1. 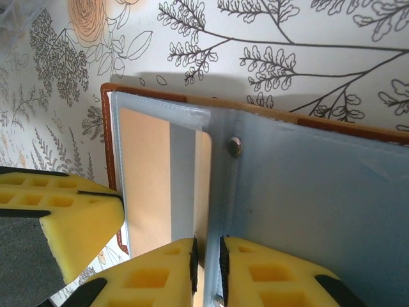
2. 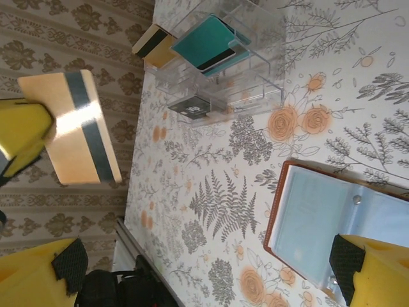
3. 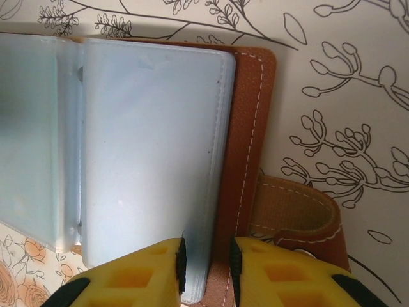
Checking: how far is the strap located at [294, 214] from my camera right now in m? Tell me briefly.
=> 0.084 m.
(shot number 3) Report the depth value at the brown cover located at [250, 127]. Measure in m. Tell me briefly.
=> The brown cover located at [250, 127] sits about 0.081 m away.
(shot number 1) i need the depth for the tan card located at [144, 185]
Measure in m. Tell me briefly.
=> 0.110 m or so.
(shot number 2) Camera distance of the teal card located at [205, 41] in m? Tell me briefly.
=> The teal card located at [205, 41] sits about 0.270 m away.
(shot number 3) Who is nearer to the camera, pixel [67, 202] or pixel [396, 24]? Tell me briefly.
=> pixel [396, 24]
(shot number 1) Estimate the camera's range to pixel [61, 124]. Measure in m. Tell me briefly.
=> Estimated at 0.183 m.
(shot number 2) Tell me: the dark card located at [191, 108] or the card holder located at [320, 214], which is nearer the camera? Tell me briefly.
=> Should be the card holder.
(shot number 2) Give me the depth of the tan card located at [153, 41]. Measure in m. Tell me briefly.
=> I'd estimate 0.336 m.
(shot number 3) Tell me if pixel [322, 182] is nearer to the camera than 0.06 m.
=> no
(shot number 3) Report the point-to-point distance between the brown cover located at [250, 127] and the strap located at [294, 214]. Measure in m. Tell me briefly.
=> Roughly 0.033 m.
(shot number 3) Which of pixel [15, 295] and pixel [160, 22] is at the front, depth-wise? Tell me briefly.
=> Pixel [160, 22].
